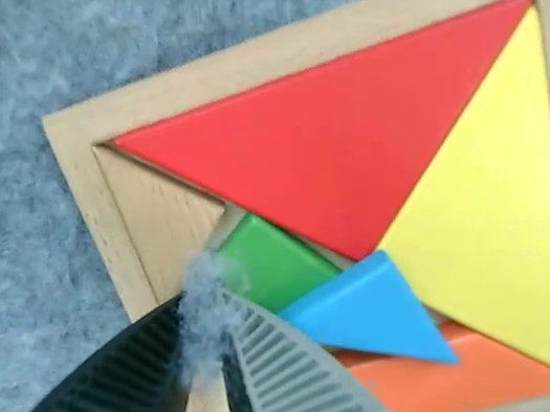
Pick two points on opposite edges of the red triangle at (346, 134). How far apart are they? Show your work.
Physical size: about 4.2 cm
Opposite edges: (322, 65), (382, 235)
Size in pixels = sqrt((382 - 322)^2 + (235 - 65)^2) = 180 px
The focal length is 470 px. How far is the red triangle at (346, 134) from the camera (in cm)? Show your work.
Depth = focal length * physical size / size in pixels = 470 * 4.2 / 180 = 11.0 cm
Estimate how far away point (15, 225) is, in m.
0.126
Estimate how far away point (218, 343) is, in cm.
10.6
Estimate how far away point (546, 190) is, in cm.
11.0
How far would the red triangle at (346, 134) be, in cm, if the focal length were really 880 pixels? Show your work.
Depth = focal length * physical size / size in pixels = 880 * 4.2 / 180 = 20.5 cm
